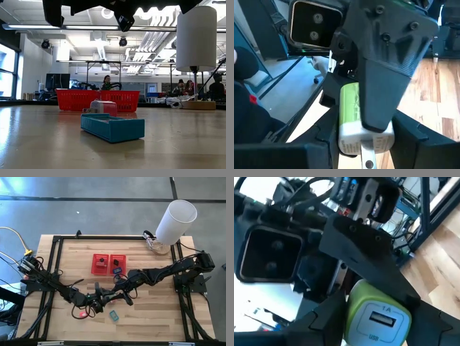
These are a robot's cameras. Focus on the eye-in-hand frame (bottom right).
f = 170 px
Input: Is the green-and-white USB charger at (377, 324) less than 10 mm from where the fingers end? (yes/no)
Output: No
